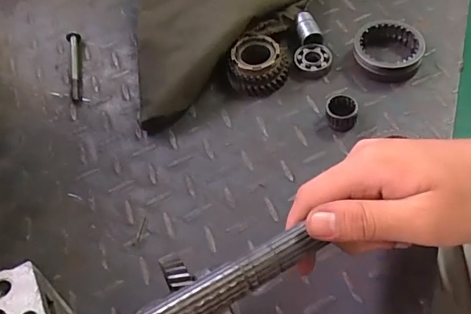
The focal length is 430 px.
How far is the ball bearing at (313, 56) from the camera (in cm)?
45.0
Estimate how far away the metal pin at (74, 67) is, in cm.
47.2
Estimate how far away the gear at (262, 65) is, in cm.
44.3
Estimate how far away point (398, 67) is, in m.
0.43
